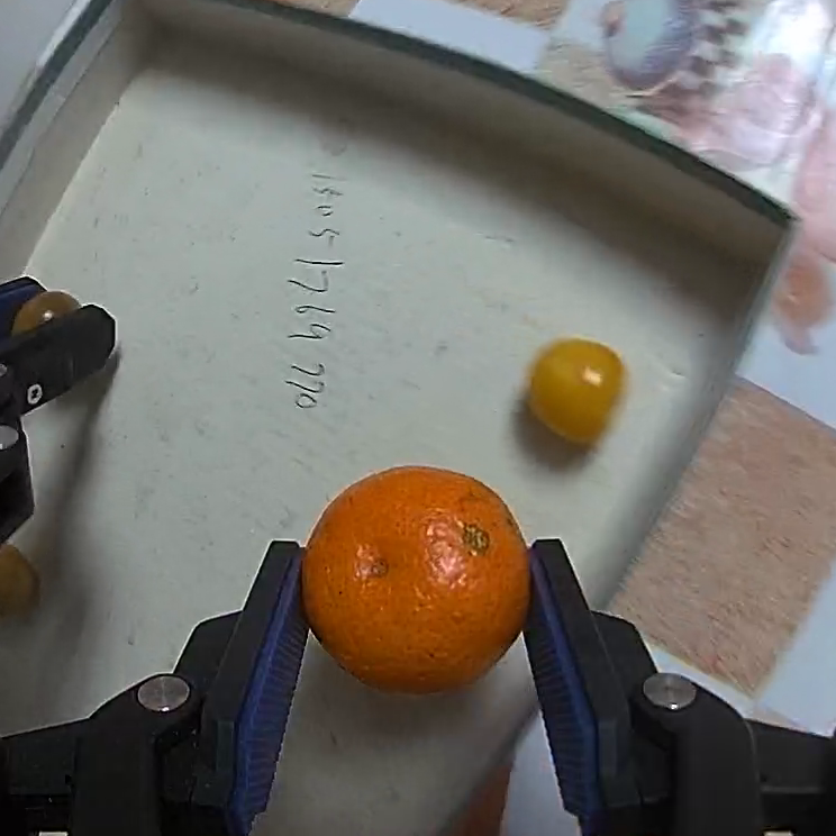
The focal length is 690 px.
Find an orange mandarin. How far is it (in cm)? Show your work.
Pixel: (419, 578)
Endpoints: (301, 580), (529, 580)
Apparent size = 529 - 301 = 228 px
Real size ≈ 3.5 cm
Depth = focal length · real size / apparent size = 690 · 3.5 / 228 = 10.6 cm
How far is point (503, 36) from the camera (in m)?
0.181
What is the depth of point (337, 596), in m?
0.100
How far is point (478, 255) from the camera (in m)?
0.169
